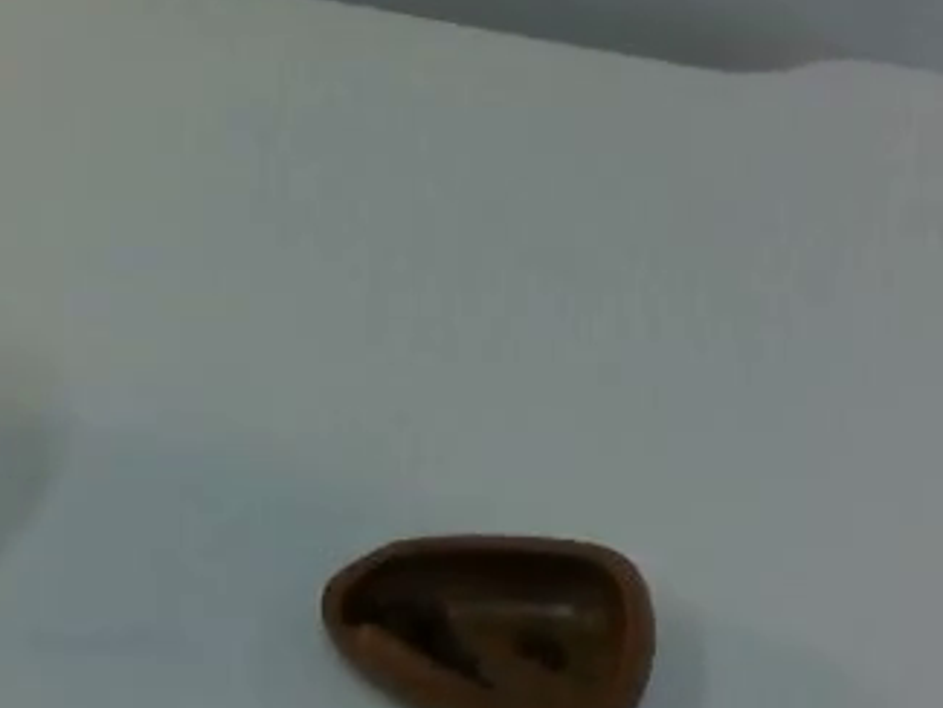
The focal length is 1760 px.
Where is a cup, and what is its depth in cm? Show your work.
Position in the image: (491, 642)
Edges: (340, 654), (654, 654)
Apparent size = 654 − 340 = 314 px
Physical size ≈ 8.8 cm
Depth = focal length × physical size ÷ apparent size = 1760 × 8.8 ÷ 314 = 49.3 cm
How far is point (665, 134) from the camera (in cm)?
71.7
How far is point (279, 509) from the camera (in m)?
0.568
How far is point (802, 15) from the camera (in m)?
0.752
